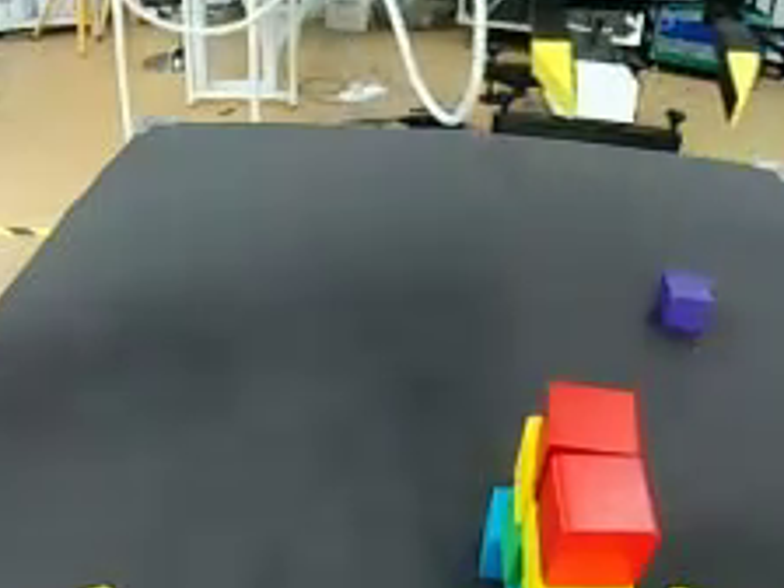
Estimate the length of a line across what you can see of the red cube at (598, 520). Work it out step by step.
Physical size ~ 3.9 cm
Edges: (598, 456), (598, 586)
Size in the image = 586 - 456 = 130 px
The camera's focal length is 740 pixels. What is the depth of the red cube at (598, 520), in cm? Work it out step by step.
Depth = focal length * physical size / size in the image = 740 * 3.9 / 130 = 22.2 cm
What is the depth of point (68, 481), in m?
0.345
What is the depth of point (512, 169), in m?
0.663
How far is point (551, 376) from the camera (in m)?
0.438
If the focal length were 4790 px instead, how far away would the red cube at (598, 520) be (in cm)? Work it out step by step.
Depth = focal length * physical size / size in the image = 4790 * 3.9 / 130 = 143.7 cm
